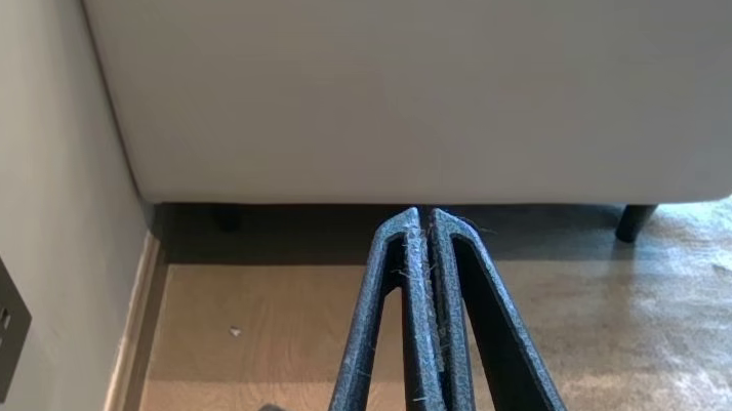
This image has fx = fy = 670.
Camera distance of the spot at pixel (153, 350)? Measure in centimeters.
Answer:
90.9 centimeters
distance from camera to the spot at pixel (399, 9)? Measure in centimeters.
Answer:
73.5 centimeters
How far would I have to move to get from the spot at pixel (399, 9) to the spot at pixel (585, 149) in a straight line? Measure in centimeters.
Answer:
31.9 centimeters
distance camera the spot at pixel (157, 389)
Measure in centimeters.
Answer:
86.4 centimeters
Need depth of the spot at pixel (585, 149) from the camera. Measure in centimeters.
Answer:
88.0 centimeters
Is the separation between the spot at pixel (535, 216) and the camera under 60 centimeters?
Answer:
no
